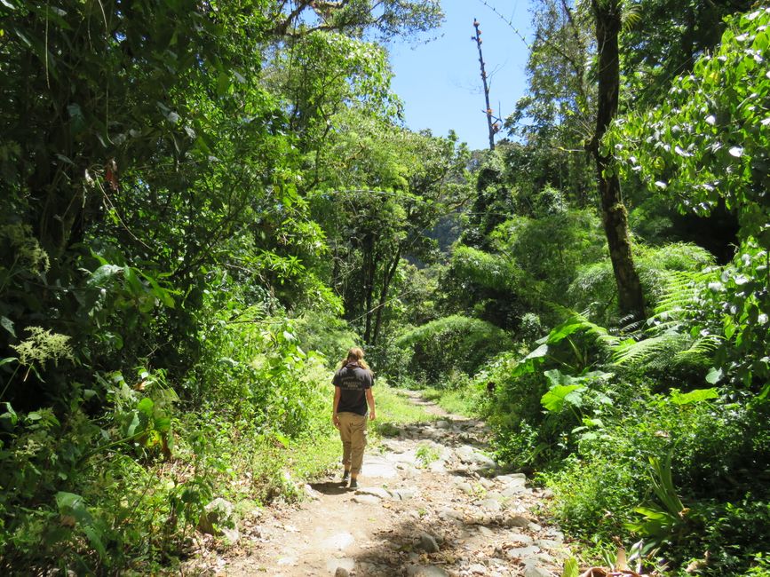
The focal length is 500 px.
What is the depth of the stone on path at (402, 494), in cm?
549.2
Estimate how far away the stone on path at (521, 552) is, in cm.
403.1
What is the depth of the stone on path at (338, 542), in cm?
403.1
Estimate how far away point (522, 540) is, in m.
4.340
